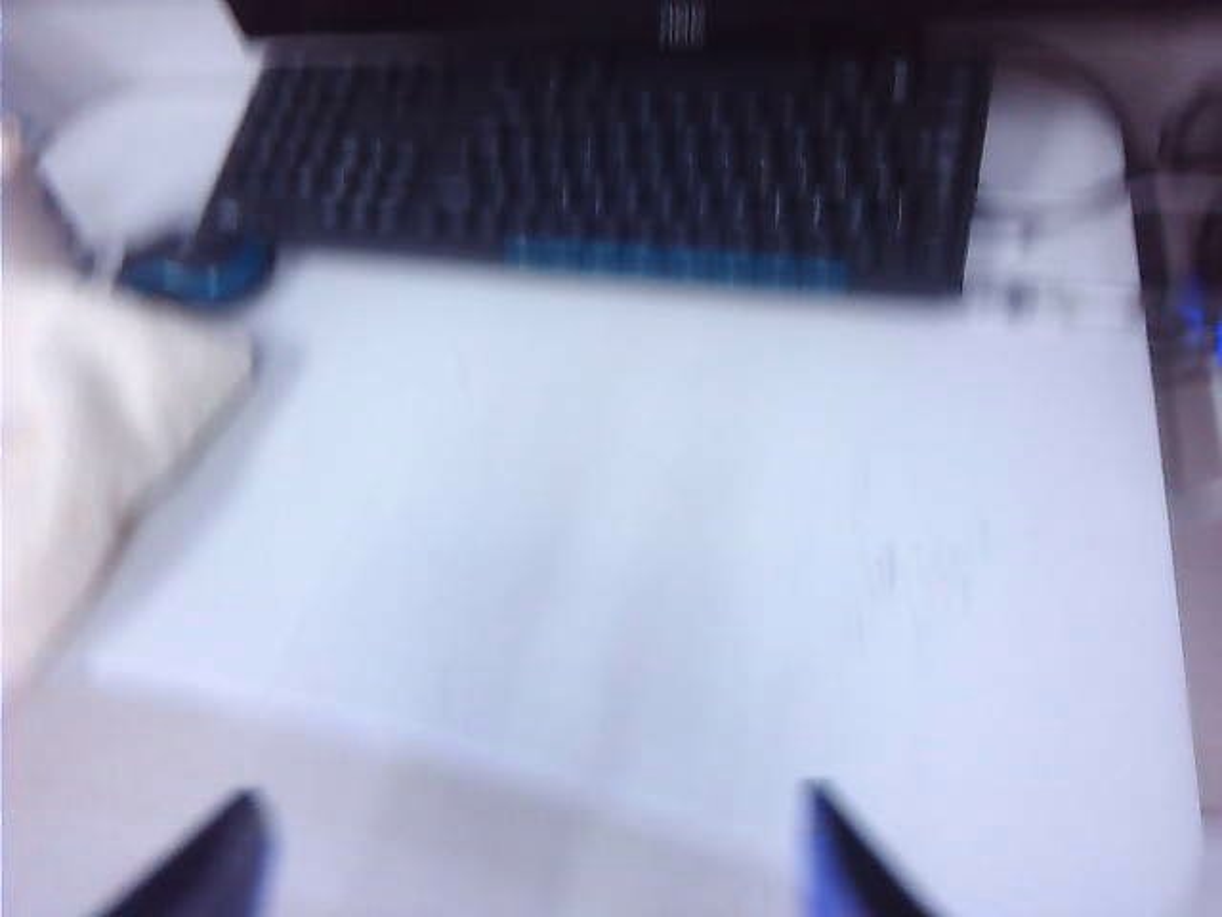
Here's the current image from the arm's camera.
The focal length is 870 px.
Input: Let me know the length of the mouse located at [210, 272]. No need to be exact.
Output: The length of the mouse located at [210, 272] is about 9 centimeters.
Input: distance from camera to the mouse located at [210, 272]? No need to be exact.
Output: Along the camera's viewing axis, the mouse located at [210, 272] is 49 centimeters out.
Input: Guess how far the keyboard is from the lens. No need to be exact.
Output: The depth of the keyboard is 44 centimeters.
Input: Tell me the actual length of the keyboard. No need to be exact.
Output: End to end, the keyboard spans about 44 centimeters.
